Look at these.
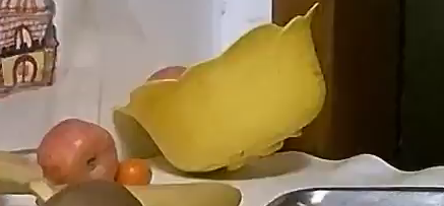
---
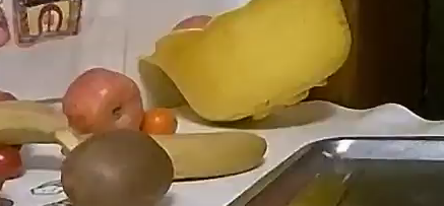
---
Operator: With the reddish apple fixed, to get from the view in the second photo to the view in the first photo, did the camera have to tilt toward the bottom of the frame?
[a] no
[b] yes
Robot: [a] no
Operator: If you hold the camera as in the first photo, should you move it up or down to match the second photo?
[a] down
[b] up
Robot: [a] down
